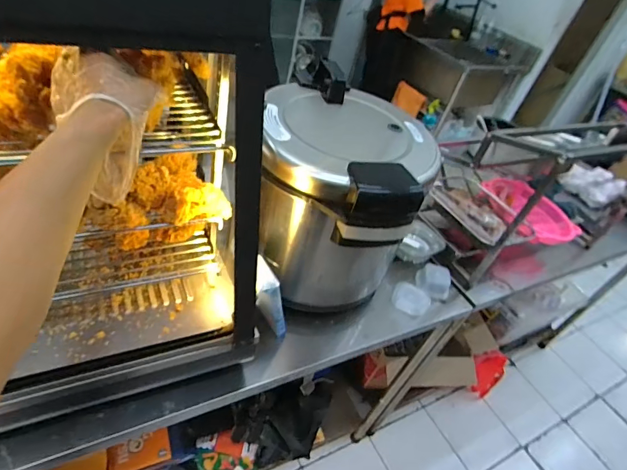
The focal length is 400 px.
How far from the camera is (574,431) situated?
1.875 meters

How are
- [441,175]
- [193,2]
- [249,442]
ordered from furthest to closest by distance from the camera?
[441,175], [249,442], [193,2]

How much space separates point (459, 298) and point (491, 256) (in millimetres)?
130

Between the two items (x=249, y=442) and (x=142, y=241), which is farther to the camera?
(x=249, y=442)

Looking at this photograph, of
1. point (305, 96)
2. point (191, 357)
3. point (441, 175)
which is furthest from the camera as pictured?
point (441, 175)

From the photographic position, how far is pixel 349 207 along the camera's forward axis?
0.632m

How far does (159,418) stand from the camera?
646 millimetres

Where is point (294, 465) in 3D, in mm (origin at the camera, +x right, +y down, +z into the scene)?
(-70, 842, 1430)

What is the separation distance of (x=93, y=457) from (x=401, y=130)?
46.79 inches

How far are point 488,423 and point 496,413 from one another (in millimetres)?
67

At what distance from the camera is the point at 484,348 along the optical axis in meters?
1.753

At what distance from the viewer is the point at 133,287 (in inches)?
26.15

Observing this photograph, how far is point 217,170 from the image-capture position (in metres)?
0.625

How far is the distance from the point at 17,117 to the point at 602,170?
2.153 m

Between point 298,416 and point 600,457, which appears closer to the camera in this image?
point 298,416

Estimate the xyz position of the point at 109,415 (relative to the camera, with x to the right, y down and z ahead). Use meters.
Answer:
(-0.335, 0.297, 0.627)

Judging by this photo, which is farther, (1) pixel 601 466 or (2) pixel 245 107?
(1) pixel 601 466

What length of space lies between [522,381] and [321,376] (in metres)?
1.183

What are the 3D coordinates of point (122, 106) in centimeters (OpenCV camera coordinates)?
(-17.5, -11.9, 35.6)

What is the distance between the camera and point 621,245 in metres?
1.828

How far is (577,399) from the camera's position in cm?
202.3

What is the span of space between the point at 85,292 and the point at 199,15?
0.473m

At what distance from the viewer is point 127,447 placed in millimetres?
1149
